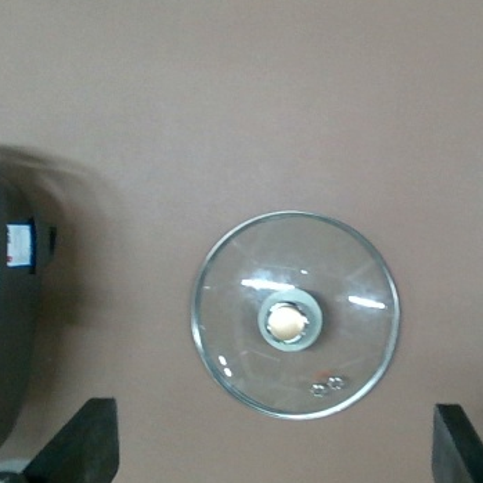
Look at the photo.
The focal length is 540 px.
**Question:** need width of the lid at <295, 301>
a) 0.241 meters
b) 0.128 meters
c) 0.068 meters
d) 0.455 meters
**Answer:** a)

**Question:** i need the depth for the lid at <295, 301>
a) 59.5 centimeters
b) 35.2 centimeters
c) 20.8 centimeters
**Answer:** a)

